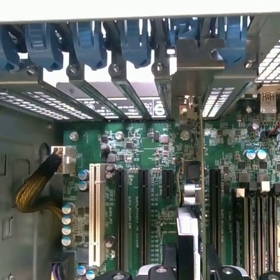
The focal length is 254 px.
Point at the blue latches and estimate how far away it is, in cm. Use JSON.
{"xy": [89, 42], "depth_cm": 10.4}
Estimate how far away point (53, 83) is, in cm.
13.0
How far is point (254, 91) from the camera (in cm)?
19.6
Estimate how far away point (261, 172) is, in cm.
22.1
